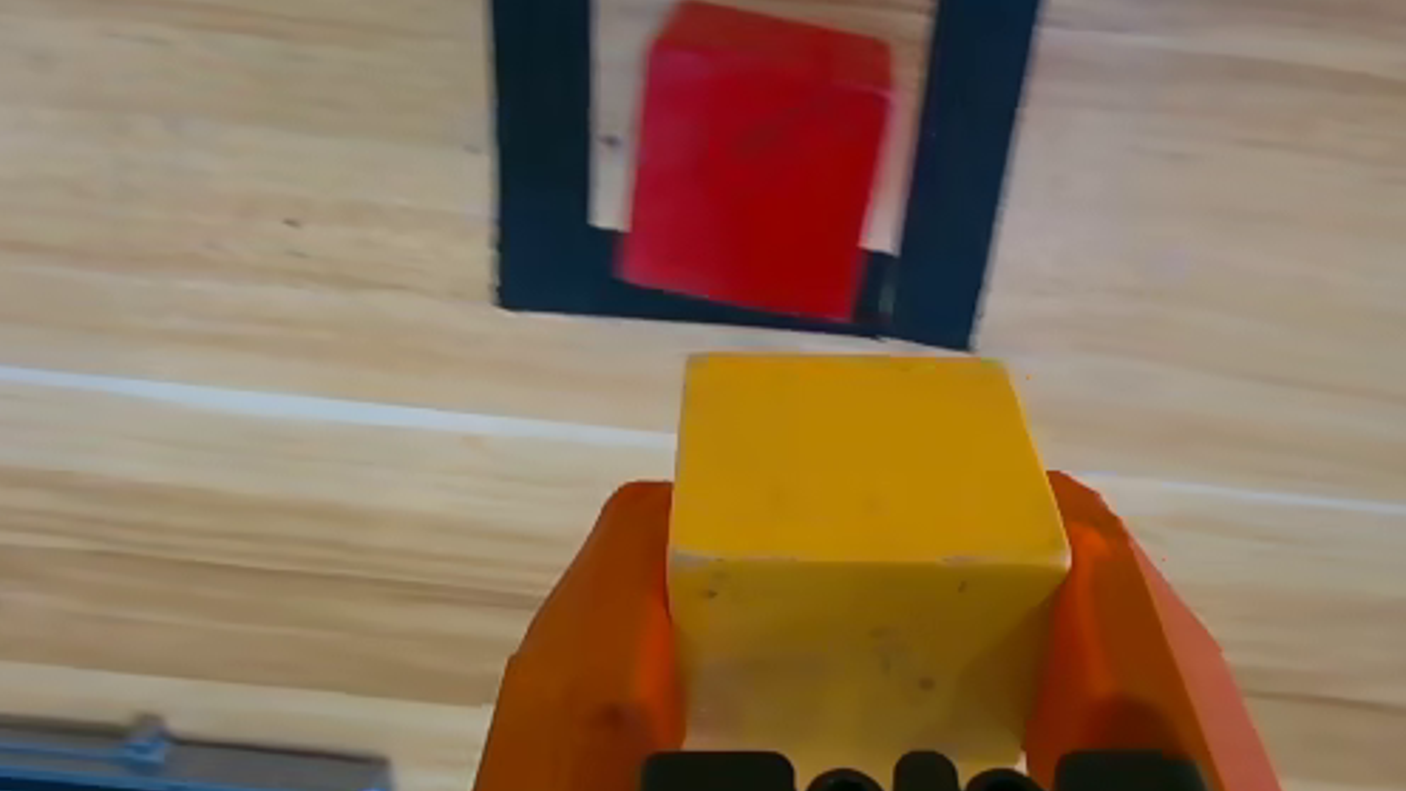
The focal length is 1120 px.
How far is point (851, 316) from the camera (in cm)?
23.6
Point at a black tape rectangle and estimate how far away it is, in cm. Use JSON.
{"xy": [542, 55], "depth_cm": 21.0}
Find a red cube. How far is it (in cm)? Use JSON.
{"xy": [752, 160], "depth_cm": 17.7}
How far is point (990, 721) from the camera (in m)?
0.12
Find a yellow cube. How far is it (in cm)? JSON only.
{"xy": [863, 525], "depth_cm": 11.5}
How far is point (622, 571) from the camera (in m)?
0.12
